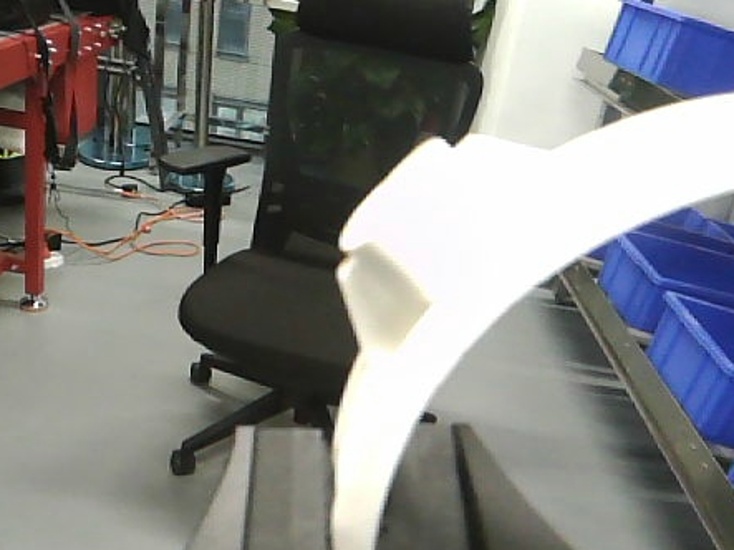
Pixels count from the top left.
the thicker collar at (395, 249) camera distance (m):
0.1
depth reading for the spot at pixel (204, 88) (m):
3.1
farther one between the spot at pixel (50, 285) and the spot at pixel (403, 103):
spot at pixel (50, 285)
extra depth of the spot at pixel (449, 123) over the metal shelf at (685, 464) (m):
0.3
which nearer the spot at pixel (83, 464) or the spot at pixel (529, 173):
spot at pixel (529, 173)
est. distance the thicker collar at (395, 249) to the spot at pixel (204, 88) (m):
3.2
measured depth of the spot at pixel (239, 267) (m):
1.8
